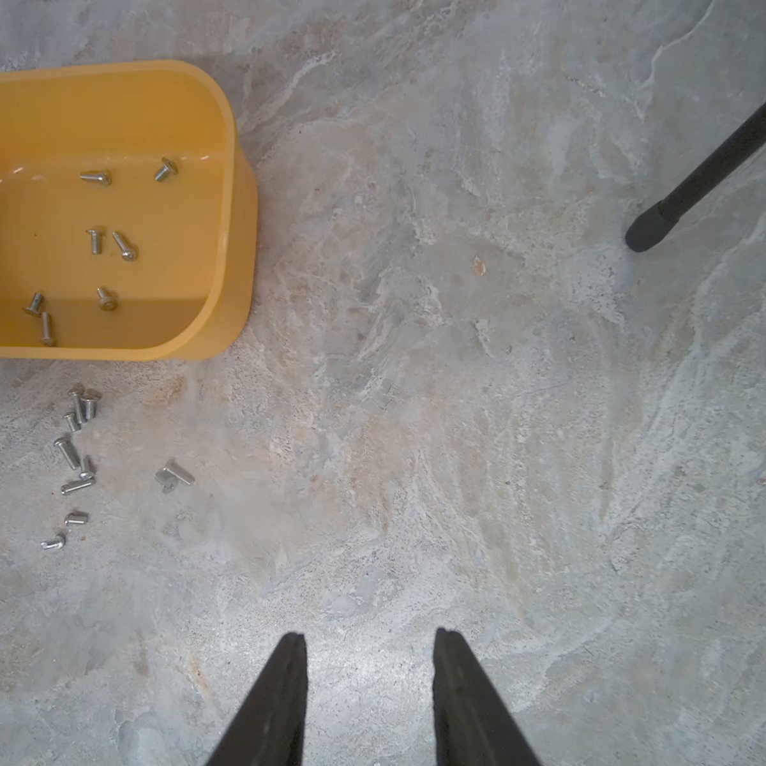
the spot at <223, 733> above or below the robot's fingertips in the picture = Below.
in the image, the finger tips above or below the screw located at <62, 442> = Below.
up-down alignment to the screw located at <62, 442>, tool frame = 2.9 inches down.
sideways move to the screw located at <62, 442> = 8.9 inches to the left.
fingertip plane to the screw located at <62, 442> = 8.1 inches.
